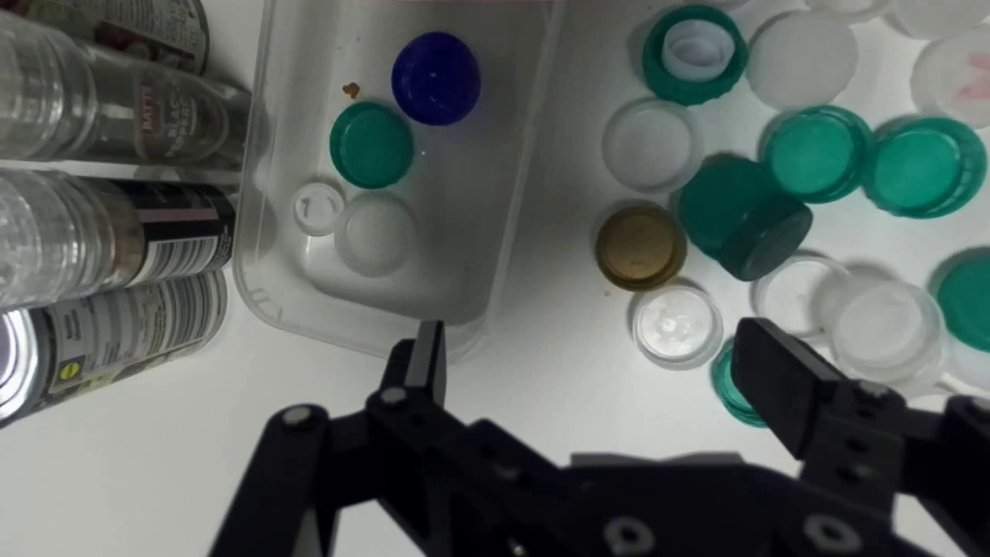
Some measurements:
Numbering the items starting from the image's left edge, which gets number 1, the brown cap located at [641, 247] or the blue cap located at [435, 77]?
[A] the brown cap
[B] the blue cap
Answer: B
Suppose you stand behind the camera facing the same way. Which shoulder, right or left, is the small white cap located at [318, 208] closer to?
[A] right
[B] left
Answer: B
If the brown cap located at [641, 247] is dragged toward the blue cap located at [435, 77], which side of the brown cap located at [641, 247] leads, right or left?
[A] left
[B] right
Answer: A
